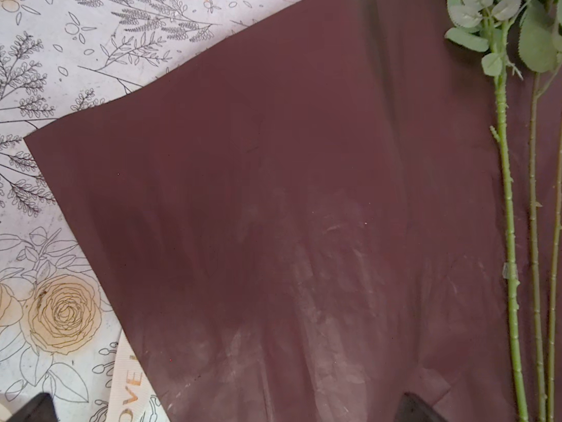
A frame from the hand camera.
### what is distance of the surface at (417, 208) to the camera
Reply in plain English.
Roughly 28.3 cm from the viewpoint.

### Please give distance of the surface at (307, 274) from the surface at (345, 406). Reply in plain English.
The distance is about 7.9 cm.

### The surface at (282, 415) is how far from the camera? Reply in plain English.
About 20.6 cm from the camera.

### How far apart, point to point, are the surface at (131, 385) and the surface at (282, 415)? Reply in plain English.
They're about 9.0 cm apart.

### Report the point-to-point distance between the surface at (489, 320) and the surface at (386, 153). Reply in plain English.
Somewhere around 14.1 cm.

